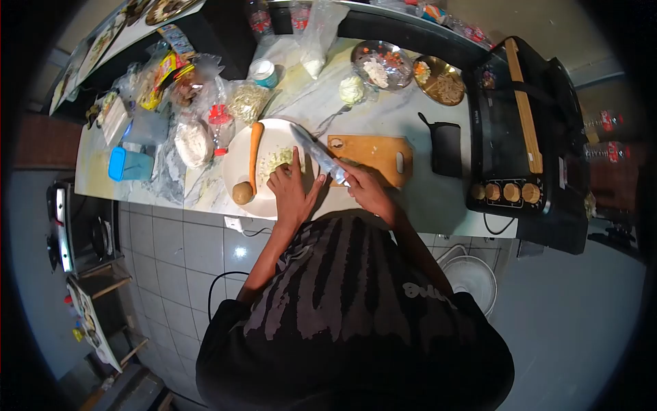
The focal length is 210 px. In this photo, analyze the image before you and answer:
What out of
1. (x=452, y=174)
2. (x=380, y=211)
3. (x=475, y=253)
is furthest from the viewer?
(x=475, y=253)

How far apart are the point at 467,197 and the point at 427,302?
0.488m

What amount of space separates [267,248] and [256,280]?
75 mm

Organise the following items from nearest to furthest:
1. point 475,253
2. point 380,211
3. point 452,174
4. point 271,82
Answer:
point 380,211 < point 271,82 < point 452,174 < point 475,253

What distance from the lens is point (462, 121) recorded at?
0.538m

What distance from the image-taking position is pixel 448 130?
530 millimetres

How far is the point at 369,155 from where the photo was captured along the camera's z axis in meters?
0.525

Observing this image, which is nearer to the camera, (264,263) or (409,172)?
(264,263)

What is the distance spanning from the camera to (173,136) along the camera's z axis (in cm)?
50.1

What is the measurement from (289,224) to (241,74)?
0.462 metres

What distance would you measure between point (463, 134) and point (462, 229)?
0.301 meters

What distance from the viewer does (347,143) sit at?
1.703 ft

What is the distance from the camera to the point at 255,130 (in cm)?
48.9

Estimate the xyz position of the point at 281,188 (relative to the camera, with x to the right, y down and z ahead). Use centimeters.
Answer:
(-10.9, -5.1, 44.7)

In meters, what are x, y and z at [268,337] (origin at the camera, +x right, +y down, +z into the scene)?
(-0.066, 0.132, 0.186)

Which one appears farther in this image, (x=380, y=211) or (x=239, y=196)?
(x=239, y=196)

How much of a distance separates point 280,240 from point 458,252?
63.62 inches

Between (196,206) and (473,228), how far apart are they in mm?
854

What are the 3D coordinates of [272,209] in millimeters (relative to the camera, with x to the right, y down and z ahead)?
(-155, -6, 535)

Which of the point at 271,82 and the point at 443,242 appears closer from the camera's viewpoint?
the point at 271,82

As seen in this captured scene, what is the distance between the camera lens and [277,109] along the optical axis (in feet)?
1.700

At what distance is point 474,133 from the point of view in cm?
51.5

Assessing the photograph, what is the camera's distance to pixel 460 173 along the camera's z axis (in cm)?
55.1
